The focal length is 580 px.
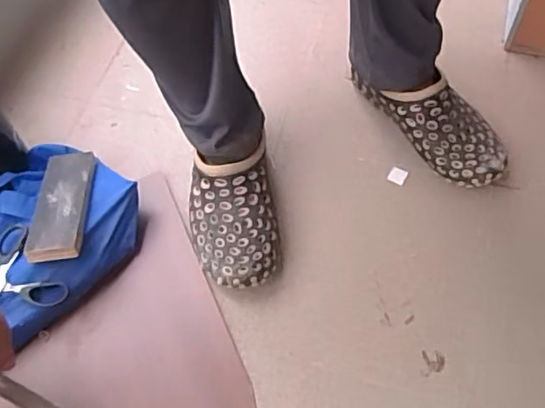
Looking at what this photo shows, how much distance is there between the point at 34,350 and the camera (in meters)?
0.679

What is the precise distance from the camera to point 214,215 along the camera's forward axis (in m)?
0.722

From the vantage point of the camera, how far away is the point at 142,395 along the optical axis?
2.118ft

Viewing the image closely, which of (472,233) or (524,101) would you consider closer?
(472,233)

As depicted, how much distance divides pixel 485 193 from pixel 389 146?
146 mm

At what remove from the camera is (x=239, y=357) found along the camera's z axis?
0.672 m

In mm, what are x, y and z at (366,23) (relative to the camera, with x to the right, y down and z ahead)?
(121, -232, 741)

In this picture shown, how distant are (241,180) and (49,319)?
0.933 ft

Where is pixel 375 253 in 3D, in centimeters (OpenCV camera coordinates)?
(13.2, 6.3, 73.7)

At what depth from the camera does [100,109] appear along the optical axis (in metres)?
0.878

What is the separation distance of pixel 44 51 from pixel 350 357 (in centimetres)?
68.4

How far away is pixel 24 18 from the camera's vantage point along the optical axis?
91.2cm

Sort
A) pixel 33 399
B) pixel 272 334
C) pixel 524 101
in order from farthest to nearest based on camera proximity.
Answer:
pixel 524 101 → pixel 272 334 → pixel 33 399

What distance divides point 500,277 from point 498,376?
0.121 m

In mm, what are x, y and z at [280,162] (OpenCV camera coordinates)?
(12, -59, 814)

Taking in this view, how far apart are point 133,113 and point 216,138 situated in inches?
9.55

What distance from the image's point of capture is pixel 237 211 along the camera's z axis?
711 millimetres

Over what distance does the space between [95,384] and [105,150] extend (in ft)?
1.121

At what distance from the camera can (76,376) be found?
659mm

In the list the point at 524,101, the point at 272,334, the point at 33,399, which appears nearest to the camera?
the point at 33,399

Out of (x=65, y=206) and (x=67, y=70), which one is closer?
(x=65, y=206)

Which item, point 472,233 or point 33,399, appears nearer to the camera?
point 33,399

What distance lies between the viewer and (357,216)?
76.4 cm
